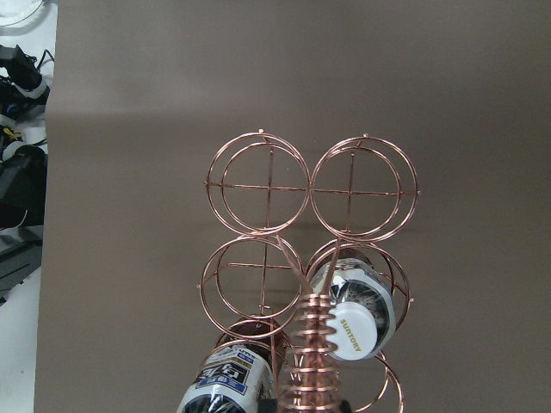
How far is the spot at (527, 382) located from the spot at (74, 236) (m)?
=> 0.59
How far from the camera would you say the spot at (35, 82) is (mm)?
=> 581
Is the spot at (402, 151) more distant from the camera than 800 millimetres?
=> No
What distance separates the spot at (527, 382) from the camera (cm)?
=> 48
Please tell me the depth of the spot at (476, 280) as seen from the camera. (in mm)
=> 485
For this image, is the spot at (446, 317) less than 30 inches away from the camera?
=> Yes
